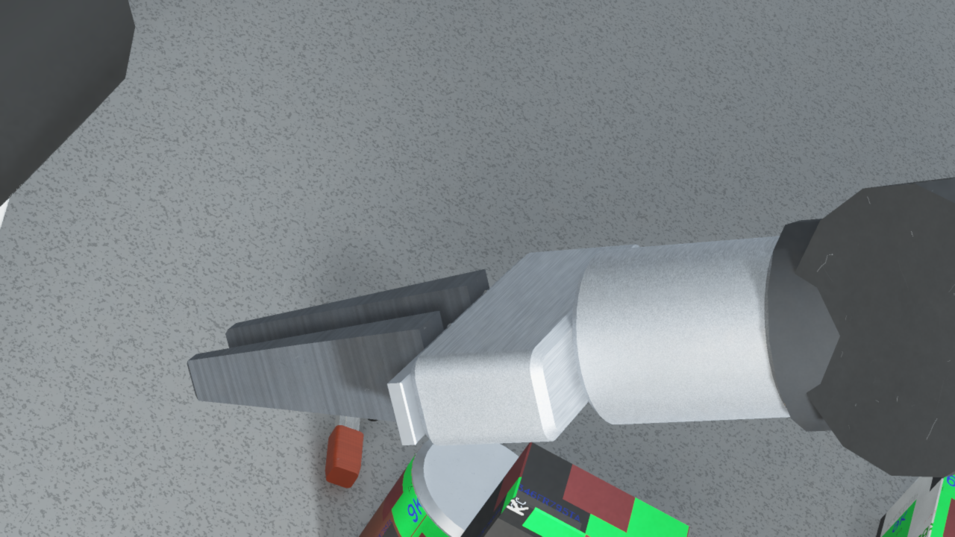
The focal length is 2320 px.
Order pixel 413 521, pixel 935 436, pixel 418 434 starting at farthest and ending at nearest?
pixel 413 521
pixel 418 434
pixel 935 436

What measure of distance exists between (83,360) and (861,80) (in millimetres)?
773

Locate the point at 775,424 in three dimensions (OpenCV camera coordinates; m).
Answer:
(0.184, 0.097, 1.432)

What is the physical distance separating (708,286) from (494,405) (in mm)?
85

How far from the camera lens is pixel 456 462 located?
1.118m

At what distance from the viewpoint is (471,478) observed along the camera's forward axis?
1.115m

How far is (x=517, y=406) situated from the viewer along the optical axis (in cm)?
80.2

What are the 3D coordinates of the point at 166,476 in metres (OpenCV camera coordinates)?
(-0.158, 0.106, 1.179)

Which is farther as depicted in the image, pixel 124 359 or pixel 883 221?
pixel 124 359

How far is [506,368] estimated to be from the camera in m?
0.799

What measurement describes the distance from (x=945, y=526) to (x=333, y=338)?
22.08 inches

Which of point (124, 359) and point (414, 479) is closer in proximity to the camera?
point (414, 479)

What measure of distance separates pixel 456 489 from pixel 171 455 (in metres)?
0.170

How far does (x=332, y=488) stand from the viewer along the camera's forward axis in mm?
1225

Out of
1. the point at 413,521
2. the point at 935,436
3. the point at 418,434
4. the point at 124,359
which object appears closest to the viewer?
the point at 935,436

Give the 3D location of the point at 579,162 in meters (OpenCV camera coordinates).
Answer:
(0.067, -0.070, 1.528)

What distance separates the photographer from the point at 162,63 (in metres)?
1.403

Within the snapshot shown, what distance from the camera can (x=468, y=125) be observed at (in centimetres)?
150.0

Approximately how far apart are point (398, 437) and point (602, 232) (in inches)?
10.72

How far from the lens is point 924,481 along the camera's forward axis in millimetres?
1373

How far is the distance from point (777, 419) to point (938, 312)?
2.312 ft

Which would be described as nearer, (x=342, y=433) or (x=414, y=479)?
(x=414, y=479)

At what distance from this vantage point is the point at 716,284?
798mm
